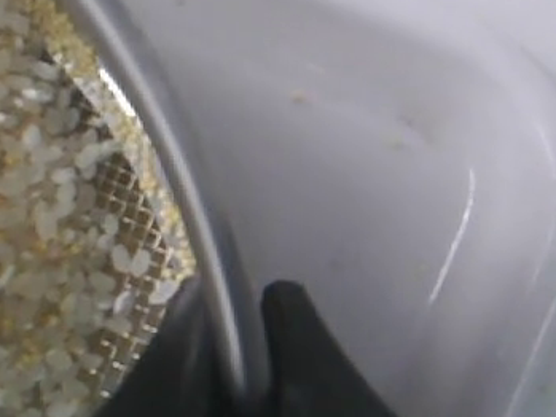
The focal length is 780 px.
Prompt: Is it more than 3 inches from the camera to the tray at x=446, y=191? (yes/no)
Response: yes

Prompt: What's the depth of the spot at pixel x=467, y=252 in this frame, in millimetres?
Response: 133 millimetres

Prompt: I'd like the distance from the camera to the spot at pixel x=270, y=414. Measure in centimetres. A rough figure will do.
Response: 10 centimetres

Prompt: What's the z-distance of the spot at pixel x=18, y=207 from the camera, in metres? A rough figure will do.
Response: 0.13 metres

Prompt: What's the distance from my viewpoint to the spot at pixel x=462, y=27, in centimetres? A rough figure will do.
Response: 14 centimetres

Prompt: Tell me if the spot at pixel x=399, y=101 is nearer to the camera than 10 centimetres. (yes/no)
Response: no

